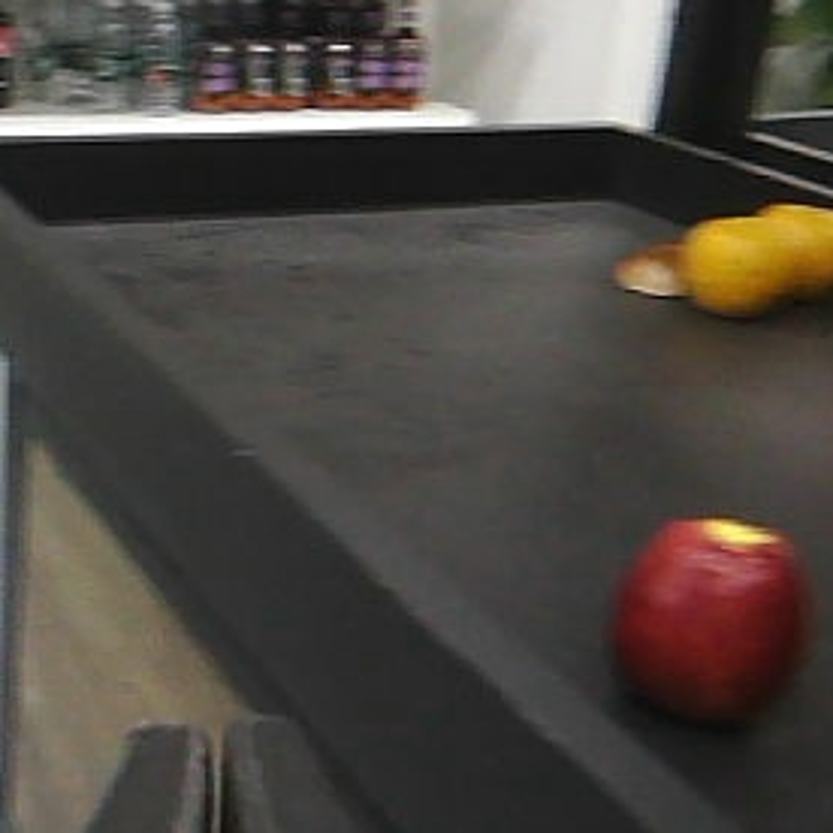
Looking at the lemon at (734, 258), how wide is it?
7.9 cm
